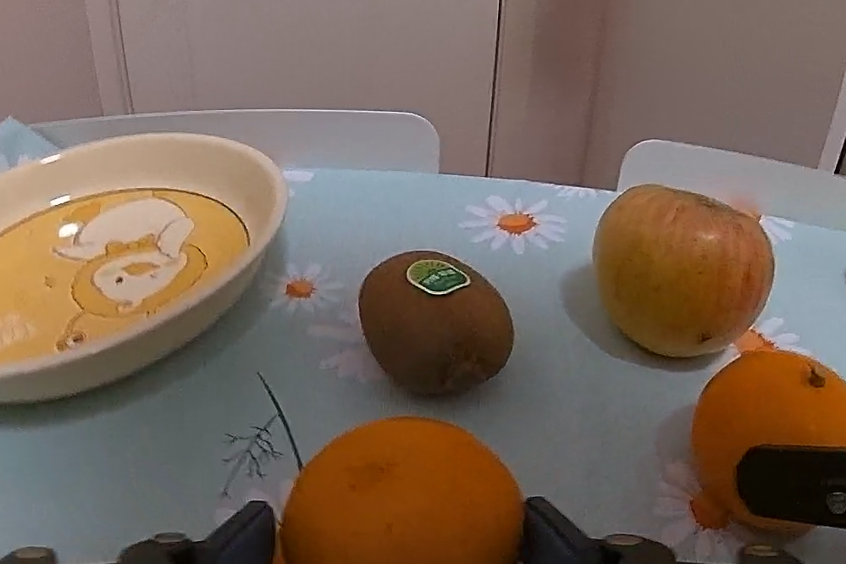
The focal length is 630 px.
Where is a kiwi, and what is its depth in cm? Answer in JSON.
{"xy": [436, 323], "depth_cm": 20.3}
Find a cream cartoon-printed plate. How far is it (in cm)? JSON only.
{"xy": [78, 267], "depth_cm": 27.6}
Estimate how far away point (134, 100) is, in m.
1.204
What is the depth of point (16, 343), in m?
0.234
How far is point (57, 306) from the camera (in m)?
0.253
